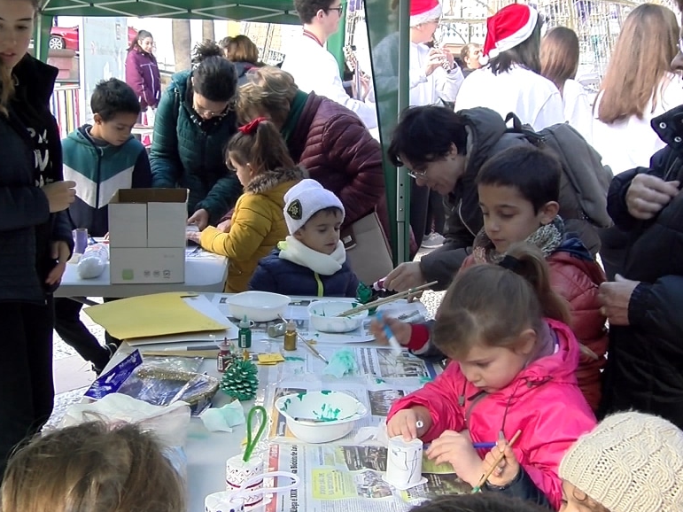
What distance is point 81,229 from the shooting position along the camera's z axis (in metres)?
3.32

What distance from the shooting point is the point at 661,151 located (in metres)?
1.82

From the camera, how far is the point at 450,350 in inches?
60.0

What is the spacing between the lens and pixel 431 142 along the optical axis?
2.36m

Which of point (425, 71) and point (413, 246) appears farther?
point (425, 71)

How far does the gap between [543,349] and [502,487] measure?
370 mm

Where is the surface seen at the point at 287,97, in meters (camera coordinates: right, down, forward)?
(-0.27, -0.79, 3.47)

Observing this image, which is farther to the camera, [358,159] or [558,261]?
[358,159]

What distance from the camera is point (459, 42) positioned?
8918mm

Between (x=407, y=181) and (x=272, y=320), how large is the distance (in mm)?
1417

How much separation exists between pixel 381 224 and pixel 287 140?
0.64m

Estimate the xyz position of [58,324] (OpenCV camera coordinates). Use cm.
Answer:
(-136, 33, 342)

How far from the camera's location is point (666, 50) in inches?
112

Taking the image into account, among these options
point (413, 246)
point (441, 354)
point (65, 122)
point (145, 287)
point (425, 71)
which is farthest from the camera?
point (65, 122)

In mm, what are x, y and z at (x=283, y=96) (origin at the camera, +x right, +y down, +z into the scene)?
(-284, -792, 3453)

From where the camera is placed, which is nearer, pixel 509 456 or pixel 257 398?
pixel 509 456

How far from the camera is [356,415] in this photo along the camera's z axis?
154cm

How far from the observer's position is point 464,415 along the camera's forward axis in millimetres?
1592

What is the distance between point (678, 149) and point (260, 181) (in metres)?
1.80

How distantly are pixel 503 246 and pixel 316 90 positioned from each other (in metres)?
2.36

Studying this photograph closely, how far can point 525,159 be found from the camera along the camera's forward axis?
201 cm

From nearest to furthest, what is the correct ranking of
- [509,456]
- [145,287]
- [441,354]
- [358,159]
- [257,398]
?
[509,456], [257,398], [441,354], [145,287], [358,159]

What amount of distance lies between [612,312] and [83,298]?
2.34m
